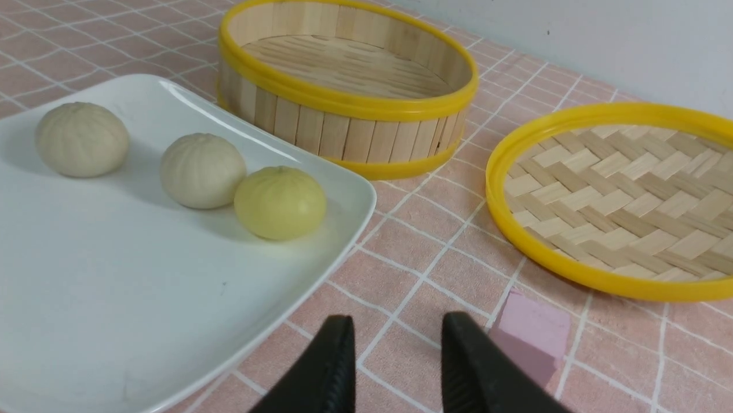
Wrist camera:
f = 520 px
Q: how far away is the white plate @ [110, 276] from the camera in this shot
Roughly is fine.
A: 11 inches.
Q: How far away from the viewer does the steamer basket @ [347, 134] sit? Roughly is fine.
A: 15 inches.
Q: Work out how far the woven basket lid @ [626, 195] is from the camera's viewpoint. Roughly is fine.
A: 16 inches.
Q: Distance from the pink cube @ [533, 332] to the white plate @ [110, 276]? Roughly is fine.
A: 9 inches.
Q: What's the distance to the pink cube @ [533, 332] from the camera position? Roughly is fine.
A: 10 inches.
Q: Check whether the distance from the camera to the surface at [102, 145] is below 30 inches. (Y/N)
A: Y.
Q: More than 10 inches between the camera and the surface at [547, 43]? (Y/N)
A: Y.
